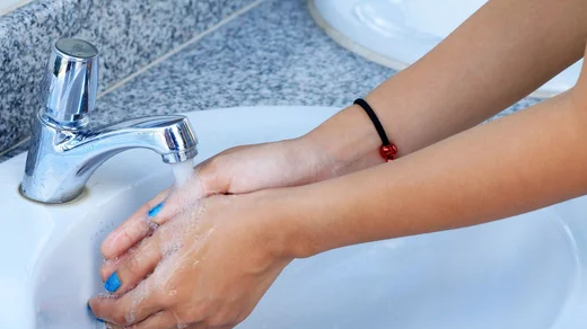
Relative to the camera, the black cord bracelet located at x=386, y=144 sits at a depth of 43.4 inches.
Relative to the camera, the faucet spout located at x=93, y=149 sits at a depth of 40.7 inches.
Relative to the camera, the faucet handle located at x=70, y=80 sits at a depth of 39.5 inches.
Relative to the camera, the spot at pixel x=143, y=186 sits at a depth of 44.3 inches.
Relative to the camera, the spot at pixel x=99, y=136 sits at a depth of 40.5 inches.
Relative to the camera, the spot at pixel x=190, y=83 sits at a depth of 50.4 inches.
